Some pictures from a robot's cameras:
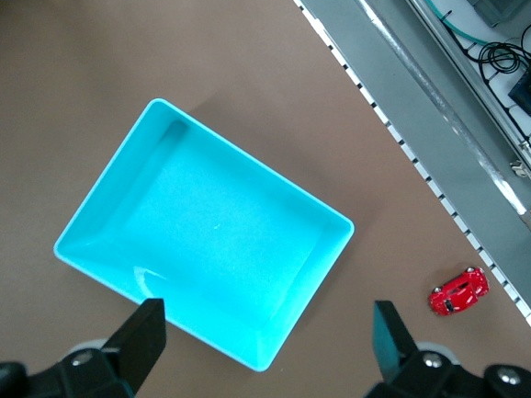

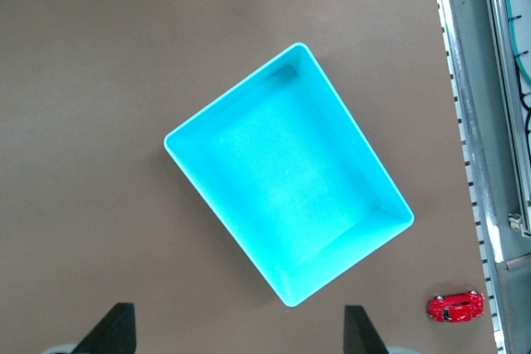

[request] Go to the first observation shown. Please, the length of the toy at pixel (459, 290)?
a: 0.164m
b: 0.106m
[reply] b: 0.106m
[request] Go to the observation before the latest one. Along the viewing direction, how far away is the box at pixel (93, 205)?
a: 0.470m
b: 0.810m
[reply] a: 0.470m
